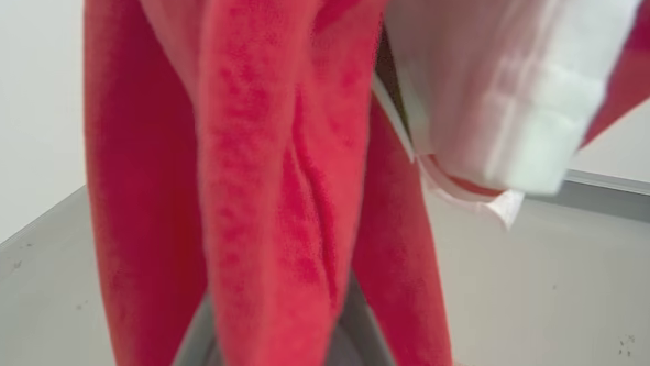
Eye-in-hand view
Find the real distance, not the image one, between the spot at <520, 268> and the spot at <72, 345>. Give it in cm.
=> 62.2 cm.
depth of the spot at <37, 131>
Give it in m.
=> 0.774 m.
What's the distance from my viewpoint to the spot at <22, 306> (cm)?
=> 76.6 cm.
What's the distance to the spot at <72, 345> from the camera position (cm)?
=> 70.3 cm.
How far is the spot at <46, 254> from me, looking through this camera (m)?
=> 0.859 m.
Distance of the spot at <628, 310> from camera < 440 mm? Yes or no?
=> No.
